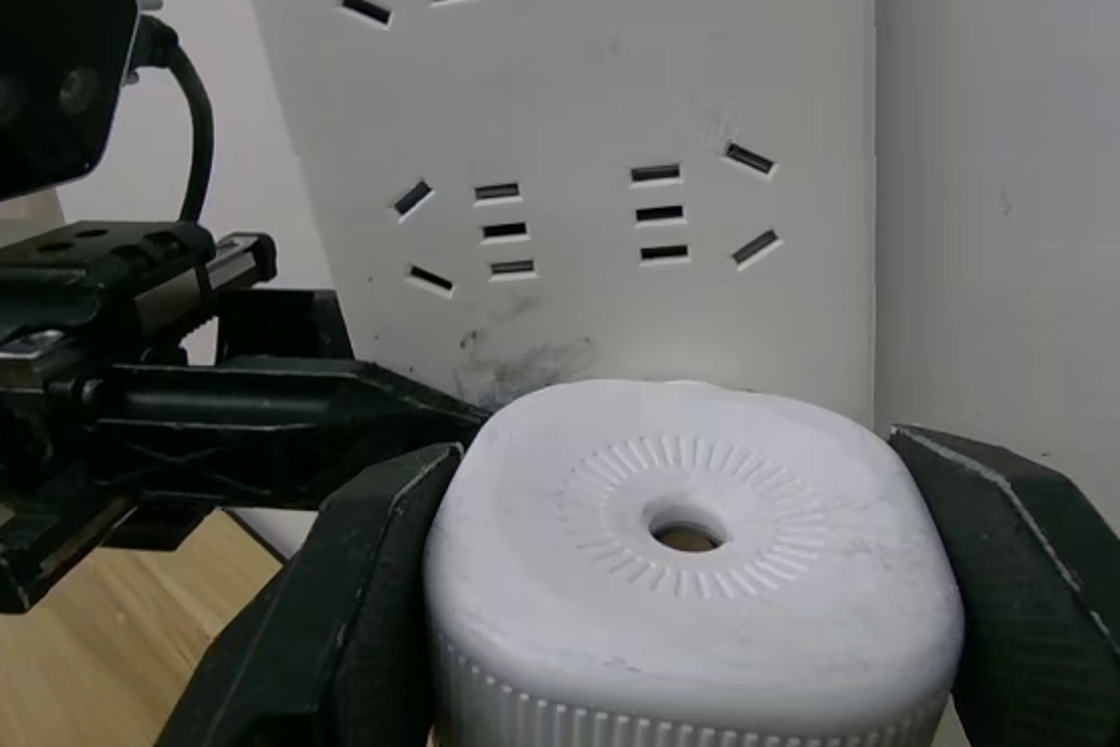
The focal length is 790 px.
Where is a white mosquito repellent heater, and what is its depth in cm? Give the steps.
Location: (693, 582)
Edge pixels: (430, 622), (963, 622)
Apparent size = 963 - 430 = 533 px
Real size ≈ 5.1 cm
Depth = focal length × real size / apparent size = 790 × 5.1 / 533 = 7.6 cm
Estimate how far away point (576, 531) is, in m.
0.083
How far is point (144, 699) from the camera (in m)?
0.400
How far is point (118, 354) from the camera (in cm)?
13.0
